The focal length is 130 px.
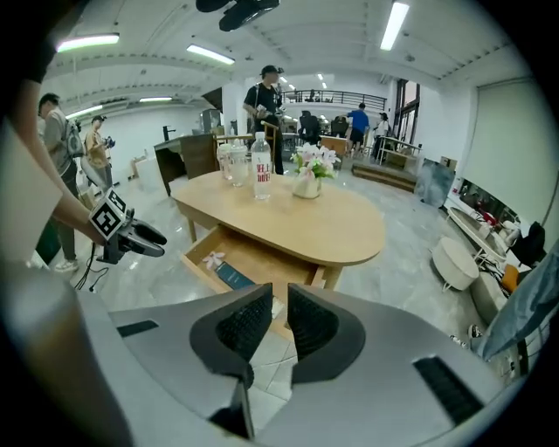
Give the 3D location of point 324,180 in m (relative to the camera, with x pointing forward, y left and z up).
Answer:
(2.158, -0.777, 0.687)

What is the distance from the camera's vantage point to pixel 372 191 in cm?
185.5

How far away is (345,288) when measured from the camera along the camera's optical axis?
2.060 ft

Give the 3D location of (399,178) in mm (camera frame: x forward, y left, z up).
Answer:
(2234, -2645, 915)

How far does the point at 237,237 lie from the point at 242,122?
4534mm

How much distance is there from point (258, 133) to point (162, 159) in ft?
6.36

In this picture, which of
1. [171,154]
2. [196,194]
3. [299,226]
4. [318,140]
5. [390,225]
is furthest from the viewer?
[318,140]

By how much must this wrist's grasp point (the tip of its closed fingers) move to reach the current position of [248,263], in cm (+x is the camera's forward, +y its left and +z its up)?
(25.9, 8.3, -7.2)

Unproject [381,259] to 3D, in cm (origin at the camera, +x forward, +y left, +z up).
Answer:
(76.9, -71.3, -27.9)

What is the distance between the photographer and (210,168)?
4.568 feet

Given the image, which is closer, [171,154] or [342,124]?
[171,154]

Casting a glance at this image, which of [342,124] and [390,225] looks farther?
[342,124]

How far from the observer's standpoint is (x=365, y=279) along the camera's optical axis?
658 millimetres

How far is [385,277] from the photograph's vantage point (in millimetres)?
653

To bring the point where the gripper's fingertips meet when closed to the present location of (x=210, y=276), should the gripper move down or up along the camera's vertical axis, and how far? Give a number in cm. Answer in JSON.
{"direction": "down", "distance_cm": 10.4}

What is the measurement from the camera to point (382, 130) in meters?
2.79

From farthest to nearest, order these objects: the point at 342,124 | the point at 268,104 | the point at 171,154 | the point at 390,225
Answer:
the point at 342,124, the point at 171,154, the point at 268,104, the point at 390,225

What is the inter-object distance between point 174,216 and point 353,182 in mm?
2780

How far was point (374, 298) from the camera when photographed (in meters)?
0.56

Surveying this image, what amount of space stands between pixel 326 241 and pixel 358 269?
633 millimetres

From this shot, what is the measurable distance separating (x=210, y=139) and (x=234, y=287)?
5.245 feet

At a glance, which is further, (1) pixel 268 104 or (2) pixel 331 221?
(1) pixel 268 104

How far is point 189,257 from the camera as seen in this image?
12.82 inches

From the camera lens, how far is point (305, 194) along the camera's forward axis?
0.47m

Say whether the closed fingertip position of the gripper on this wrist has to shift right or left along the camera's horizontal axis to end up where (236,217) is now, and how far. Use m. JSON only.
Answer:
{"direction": "left", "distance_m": 0.118}

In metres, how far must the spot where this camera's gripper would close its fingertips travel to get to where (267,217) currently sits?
0.27

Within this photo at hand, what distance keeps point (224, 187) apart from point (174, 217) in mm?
1058
